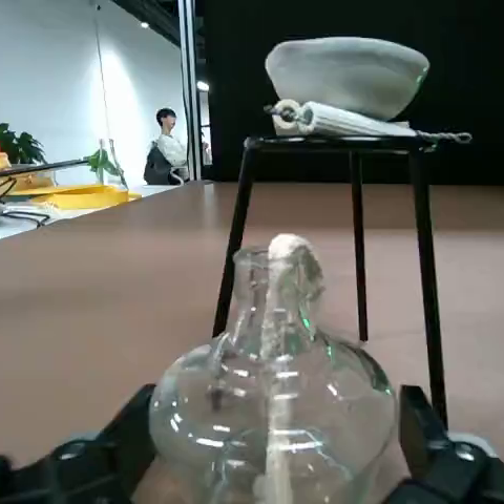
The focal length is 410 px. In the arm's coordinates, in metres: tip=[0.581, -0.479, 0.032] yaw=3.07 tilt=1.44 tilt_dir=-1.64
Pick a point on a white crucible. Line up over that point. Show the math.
White crucible: pixel (347, 74)
Where the gripper would land: (288, 462)
Gap right in the image ≈ 0.024 m
Gap up in the image ≈ 0.016 m
Image right, in the arm's axes = (cos(yaw), sin(yaw)) = (cos(3.07), sin(3.07)) = (-0.997, 0.072)
Image up, in the arm's axes = (-sin(yaw), cos(yaw)) = (-0.072, -0.997)
Move = gap right · image right + gap up · image up = 0.024 · (-0.997, 0.072) + 0.016 · (-0.072, -0.997) = (-0.025, -0.014) m
New position = tip + move = (0.581, -0.479) + (-0.025, -0.014) = (0.556, -0.493) m
Length of the move = √((-0.025)² + (-0.014)²) = 0.029 m
Lined up to begin with (within 0.02 m)? 0.029 ≥ 0.02, so no
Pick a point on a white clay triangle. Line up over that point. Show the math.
White clay triangle: pixel (337, 120)
Where the gripper would land: (288, 462)
Gap right in the image ≈ 0.020 m
Gap up in the image ≈ 0.011 m
Image right, in the arm's axes = (cos(yaw), sin(yaw)) = (cos(3.07), sin(3.07)) = (-0.997, 0.072)
Image up, in the arm's axes = (-sin(yaw), cos(yaw)) = (-0.072, -0.997)
Move = gap right · image right + gap up · image up = 0.020 · (-0.997, 0.072) + 0.011 · (-0.072, -0.997) = (-0.021, -0.010) m
New position = tip + move = (0.581, -0.479) + (-0.021, -0.010) = (0.560, -0.489) m
Length of the move = √((-0.021)² + (-0.010)²) = 0.023 m
Lined up to begin with (within 0.02 m)? 0.023 ≥ 0.02, so no
